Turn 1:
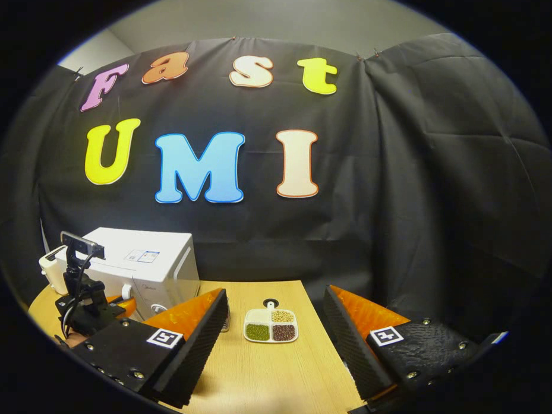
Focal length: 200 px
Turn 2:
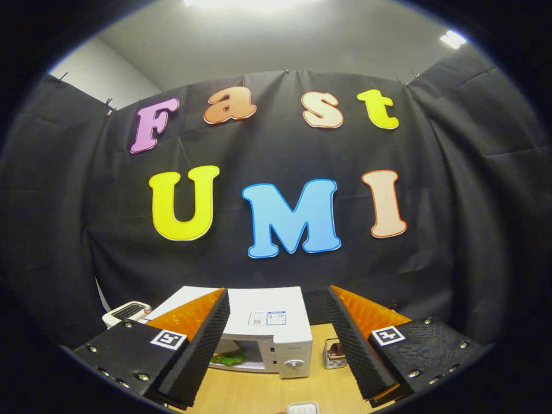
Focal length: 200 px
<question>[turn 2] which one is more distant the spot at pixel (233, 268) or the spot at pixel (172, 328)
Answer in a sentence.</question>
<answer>The spot at pixel (233, 268) is further.</answer>
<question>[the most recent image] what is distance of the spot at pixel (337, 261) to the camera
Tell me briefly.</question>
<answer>0.652 m from the camera.</answer>
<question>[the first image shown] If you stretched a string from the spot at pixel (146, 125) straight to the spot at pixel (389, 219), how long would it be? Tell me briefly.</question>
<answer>Looks like 1.001 m.</answer>
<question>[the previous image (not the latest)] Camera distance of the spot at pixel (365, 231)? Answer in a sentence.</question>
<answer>It's about 0.687 m away.</answer>
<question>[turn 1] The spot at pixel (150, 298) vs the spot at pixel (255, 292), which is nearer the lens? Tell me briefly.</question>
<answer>The spot at pixel (150, 298).</answer>
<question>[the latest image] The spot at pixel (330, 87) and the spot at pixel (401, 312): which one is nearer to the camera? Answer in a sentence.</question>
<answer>The spot at pixel (401, 312) is closer to the camera.</answer>
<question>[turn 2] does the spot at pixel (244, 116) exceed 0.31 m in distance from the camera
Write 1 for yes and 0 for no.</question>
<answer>1</answer>
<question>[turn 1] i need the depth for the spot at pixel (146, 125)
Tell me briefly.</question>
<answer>0.542 m or so.</answer>
